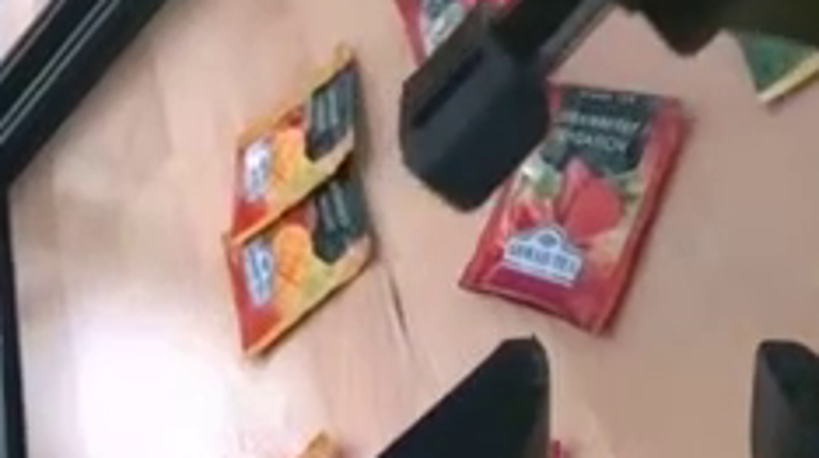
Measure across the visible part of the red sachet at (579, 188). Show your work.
Physical size ≈ 7.4 cm
Endpoints: (535, 306), (617, 91)
Size in pixels = √((617 - 535)² + (306 - 91)²) = 230 px
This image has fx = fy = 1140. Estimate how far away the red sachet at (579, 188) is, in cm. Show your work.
Distance from the camera = focal length × physical size / size in pixels = 1140 × 7.4 / 230 = 36.7 cm
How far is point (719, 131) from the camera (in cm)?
34.0
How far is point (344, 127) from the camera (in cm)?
45.0
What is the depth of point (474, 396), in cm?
9.2
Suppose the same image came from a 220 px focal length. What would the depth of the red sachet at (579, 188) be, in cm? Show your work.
Distance from the camera = focal length × physical size / size in pixels = 220 × 7.4 / 230 = 7.1 cm
